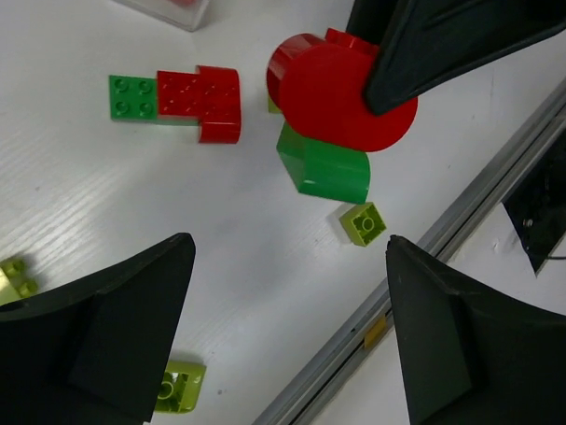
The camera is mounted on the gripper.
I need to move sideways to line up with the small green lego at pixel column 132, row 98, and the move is 11.8 centimeters left.
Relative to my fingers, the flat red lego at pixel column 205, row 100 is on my left.
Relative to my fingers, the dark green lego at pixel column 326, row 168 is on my right.
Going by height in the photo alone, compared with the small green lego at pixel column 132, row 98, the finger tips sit lower.
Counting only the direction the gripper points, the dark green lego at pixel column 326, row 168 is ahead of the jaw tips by 2.7 centimeters.
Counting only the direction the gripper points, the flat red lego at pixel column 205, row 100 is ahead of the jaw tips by 15.5 centimeters.
